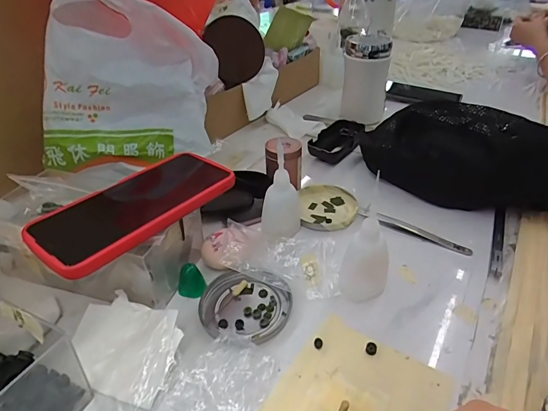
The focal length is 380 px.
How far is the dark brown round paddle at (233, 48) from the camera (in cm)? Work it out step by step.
Edge pixels: (221, 16), (248, 80)
Actual size ~ 11.5 cm
Size in pixels = sqrt((248 - 221)**2 + (80 - 16)**2) = 69 px
Distance = focal length * actual size / size in pixels = 380 * 11.5 / 69 = 63.3 cm
